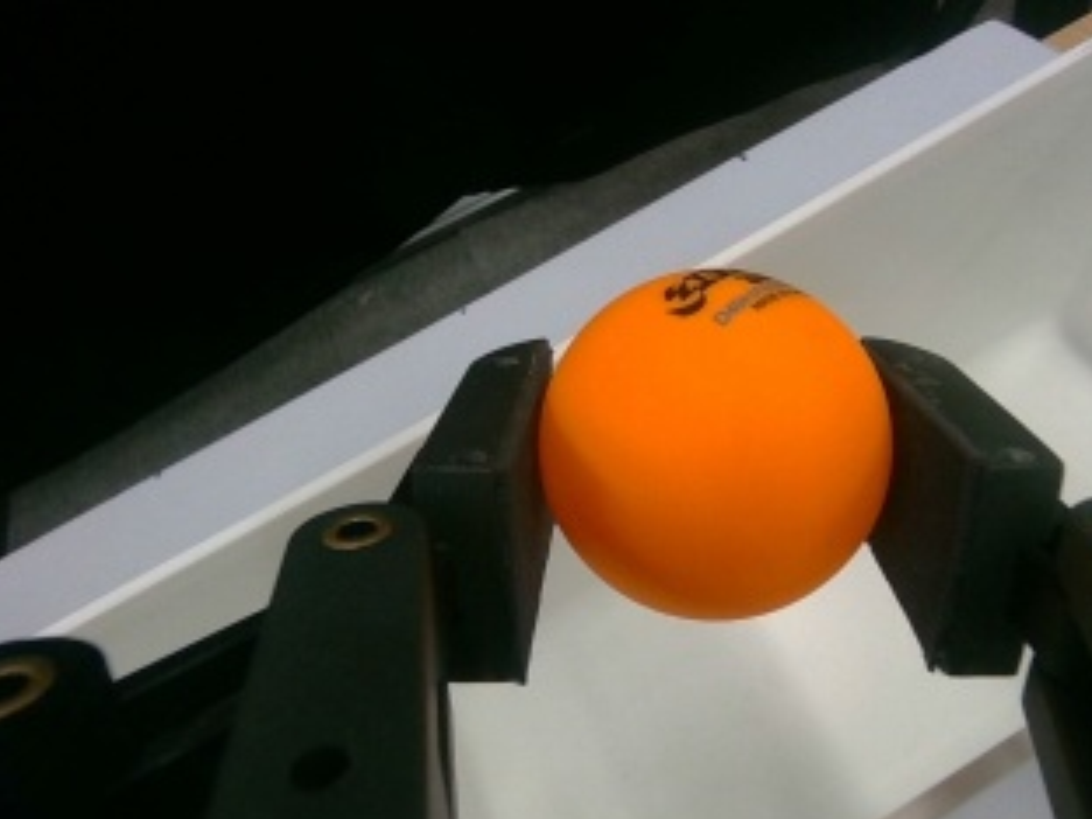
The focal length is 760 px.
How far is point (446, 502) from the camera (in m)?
0.075
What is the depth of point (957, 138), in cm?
15.5
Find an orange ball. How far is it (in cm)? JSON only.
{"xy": [715, 439], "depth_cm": 8.1}
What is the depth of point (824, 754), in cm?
18.8
